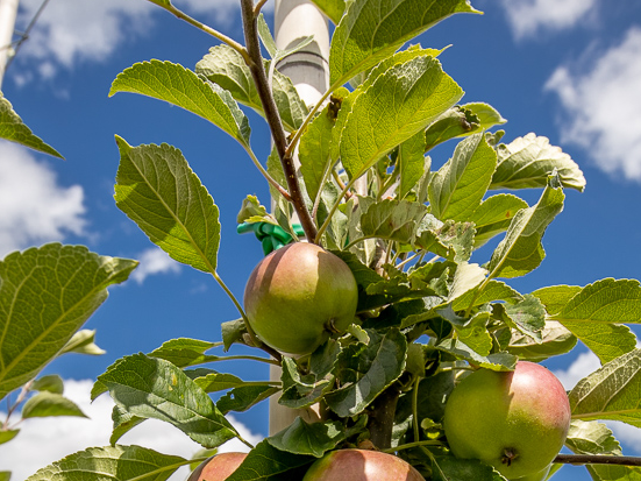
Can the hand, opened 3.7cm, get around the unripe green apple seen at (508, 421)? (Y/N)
N
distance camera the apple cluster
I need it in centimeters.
around 42cm
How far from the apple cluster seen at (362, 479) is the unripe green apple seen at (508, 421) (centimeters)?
around 8cm
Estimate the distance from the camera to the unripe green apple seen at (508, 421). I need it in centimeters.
around 45cm
